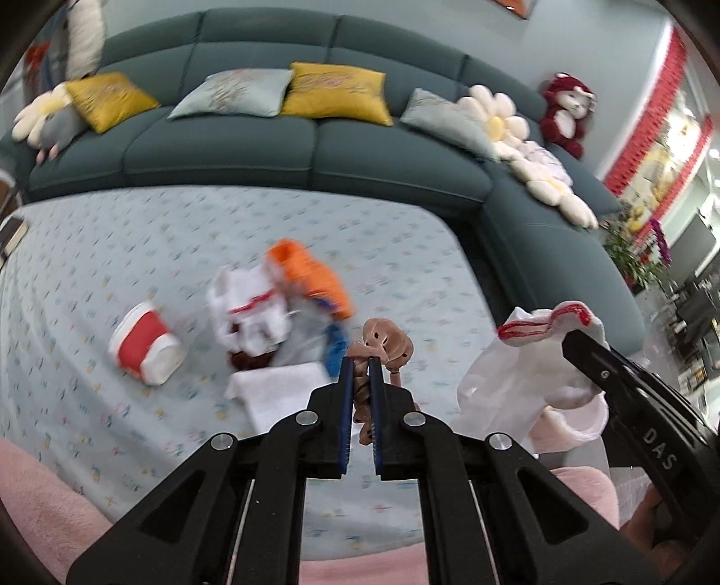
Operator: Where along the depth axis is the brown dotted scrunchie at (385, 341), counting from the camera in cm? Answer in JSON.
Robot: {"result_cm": 14.1}
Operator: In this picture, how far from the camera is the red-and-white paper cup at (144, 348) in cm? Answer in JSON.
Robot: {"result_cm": 22.2}
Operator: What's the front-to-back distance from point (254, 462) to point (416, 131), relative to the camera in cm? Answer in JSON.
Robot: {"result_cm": 92.4}
